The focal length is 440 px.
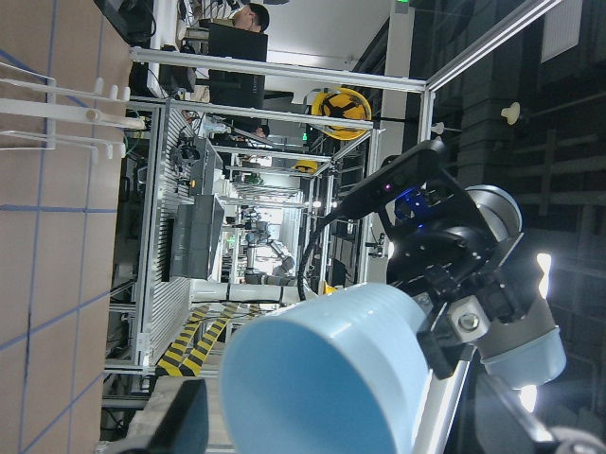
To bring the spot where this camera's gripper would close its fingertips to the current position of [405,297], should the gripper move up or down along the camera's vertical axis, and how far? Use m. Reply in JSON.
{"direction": "up", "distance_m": 0.025}

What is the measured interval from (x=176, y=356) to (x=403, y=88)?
4.813 feet

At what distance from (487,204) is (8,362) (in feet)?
2.708

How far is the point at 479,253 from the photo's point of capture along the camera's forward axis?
0.893 ft

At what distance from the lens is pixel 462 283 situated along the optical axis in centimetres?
23.7

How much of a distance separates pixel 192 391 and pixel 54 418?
3.493 feet

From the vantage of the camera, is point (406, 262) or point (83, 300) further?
point (83, 300)

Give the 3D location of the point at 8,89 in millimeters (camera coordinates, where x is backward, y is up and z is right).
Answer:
(-701, 224, -478)

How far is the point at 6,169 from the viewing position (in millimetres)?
714

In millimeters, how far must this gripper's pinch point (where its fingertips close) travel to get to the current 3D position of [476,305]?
84

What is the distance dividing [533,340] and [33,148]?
823 mm

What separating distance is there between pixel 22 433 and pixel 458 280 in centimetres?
93.5

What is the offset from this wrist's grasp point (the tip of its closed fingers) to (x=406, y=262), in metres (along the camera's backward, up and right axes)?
(-0.139, 0.034, 0.056)

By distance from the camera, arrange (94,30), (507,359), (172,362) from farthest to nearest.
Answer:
(172,362) → (94,30) → (507,359)

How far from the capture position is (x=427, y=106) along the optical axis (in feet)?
4.374

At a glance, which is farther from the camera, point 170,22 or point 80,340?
point 170,22

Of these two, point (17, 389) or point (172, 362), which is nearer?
point (17, 389)

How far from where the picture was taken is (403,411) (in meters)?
0.132

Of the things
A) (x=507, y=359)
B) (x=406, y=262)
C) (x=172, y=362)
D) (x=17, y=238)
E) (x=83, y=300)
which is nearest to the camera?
(x=406, y=262)

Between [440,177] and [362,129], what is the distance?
1699mm

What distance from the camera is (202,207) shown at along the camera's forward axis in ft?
6.358

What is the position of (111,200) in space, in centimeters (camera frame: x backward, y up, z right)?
(-124.5, 7.9, -55.1)

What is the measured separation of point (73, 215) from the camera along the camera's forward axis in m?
0.995

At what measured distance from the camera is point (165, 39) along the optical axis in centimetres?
190.4

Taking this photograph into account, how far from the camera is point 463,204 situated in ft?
1.016

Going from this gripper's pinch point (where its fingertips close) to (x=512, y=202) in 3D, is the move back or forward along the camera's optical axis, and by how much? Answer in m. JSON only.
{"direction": "forward", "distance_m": 0.258}

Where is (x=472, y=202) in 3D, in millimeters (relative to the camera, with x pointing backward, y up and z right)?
(-310, 18, 117)
